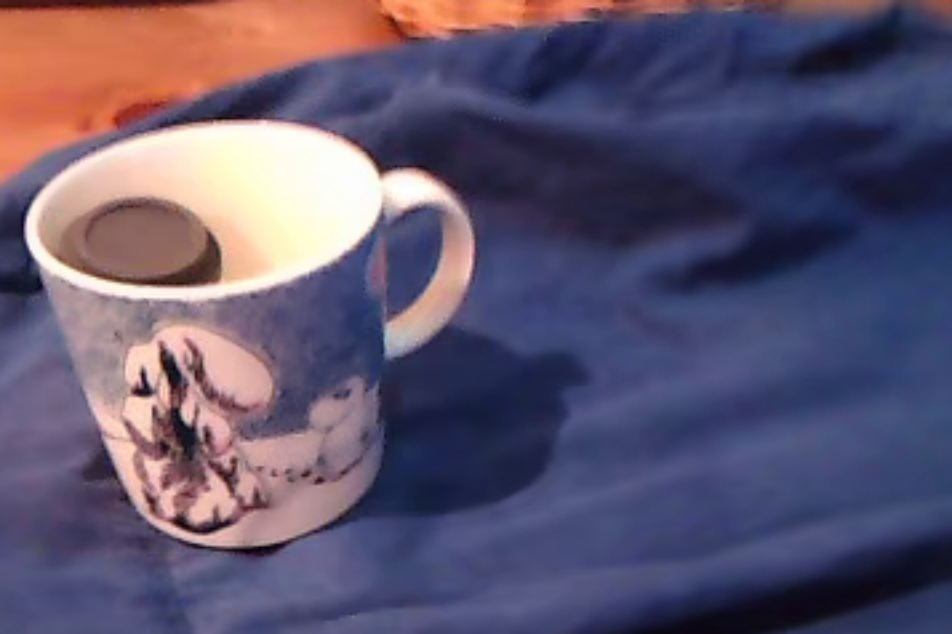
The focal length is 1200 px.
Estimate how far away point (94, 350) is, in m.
0.27
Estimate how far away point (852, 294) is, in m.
0.43
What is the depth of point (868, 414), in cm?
37.8
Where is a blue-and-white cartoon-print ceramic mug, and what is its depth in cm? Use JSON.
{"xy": [233, 336], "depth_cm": 26.2}
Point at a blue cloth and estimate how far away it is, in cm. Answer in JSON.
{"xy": [870, 456], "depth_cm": 36.0}
